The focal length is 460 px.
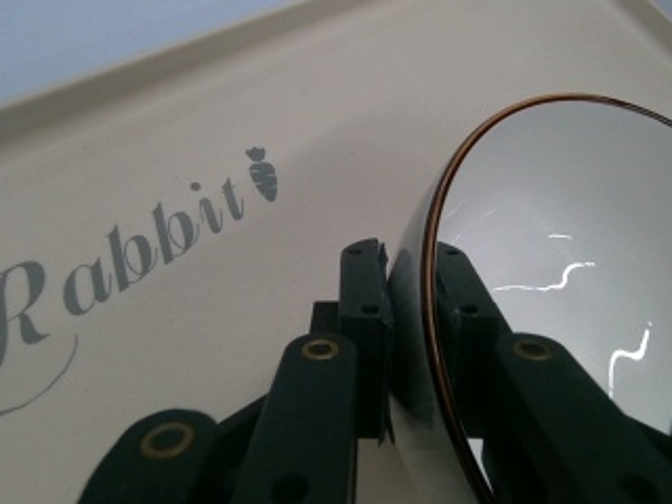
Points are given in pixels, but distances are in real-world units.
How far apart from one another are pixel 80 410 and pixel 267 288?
5.5cm

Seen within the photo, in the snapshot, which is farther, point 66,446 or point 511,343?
point 66,446

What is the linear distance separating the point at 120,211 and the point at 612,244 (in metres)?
0.137

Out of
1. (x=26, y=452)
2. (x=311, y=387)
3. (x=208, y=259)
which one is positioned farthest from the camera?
(x=208, y=259)

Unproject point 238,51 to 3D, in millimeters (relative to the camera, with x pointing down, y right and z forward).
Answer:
(-71, -34, 162)

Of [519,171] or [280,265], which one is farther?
[280,265]

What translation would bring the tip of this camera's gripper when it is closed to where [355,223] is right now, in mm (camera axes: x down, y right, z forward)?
(-17, -7, 38)

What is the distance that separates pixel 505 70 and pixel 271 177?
0.129 metres

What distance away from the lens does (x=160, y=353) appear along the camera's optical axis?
0.119 m

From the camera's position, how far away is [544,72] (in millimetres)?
215

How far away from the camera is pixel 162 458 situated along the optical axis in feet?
0.182

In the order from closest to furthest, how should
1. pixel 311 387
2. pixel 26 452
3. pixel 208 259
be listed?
1. pixel 311 387
2. pixel 26 452
3. pixel 208 259

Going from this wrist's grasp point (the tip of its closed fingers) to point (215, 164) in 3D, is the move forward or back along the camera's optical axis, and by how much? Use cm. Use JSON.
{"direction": "forward", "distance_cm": 3.2}

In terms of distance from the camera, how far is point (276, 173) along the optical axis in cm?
15.0

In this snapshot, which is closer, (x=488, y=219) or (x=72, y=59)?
(x=488, y=219)

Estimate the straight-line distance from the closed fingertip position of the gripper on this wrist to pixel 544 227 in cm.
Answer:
4.7

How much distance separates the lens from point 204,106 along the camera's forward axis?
0.153m

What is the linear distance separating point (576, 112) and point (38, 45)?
15.9 centimetres

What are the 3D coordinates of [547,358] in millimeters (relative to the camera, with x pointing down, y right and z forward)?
(15, 31, 65)

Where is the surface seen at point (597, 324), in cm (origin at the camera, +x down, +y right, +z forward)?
(2.1, 7.7, 13.1)

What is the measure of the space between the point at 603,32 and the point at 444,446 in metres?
0.268

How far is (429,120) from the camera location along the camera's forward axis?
0.180m

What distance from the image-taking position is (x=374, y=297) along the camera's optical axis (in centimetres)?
8.1

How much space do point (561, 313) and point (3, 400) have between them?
0.482ft

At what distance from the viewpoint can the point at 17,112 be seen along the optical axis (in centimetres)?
12.6

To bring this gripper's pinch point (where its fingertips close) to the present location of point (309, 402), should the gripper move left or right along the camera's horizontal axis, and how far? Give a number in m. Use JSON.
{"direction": "left", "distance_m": 0.017}

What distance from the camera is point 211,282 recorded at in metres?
0.130
